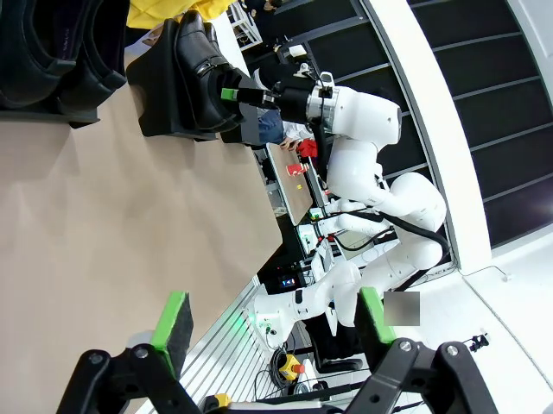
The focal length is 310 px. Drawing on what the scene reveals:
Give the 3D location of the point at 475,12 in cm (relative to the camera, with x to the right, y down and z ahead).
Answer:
(302.9, -302.8, 335.5)

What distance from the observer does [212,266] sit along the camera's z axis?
2.157ft

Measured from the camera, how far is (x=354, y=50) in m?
4.162

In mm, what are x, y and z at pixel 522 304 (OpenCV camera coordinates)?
(2770, 1040, 2639)

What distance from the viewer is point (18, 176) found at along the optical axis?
0.877 feet

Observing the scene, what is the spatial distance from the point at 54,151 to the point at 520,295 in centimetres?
416.2

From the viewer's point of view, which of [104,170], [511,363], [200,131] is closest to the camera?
[104,170]

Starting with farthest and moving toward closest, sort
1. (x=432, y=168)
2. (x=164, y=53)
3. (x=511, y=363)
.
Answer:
(x=432, y=168)
(x=511, y=363)
(x=164, y=53)

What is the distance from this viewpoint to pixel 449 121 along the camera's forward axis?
386.4 cm

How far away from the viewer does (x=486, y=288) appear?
3381 millimetres

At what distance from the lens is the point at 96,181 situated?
0.399 metres

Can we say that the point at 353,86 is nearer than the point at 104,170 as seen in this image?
No

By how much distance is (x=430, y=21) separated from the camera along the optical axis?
3.616 metres

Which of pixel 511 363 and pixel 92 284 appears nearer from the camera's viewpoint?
pixel 92 284

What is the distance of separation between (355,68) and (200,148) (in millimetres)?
4207

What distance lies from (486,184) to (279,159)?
3.526 metres

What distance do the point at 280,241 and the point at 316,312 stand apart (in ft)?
1.028

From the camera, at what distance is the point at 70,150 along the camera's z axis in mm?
359

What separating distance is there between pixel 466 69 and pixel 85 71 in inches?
192.95

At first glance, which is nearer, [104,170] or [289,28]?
[104,170]

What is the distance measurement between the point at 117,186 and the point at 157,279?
15.9 centimetres

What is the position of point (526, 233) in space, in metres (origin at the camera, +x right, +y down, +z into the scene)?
(3.974, 0.342, 3.839)

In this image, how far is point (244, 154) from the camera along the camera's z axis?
1.102 m
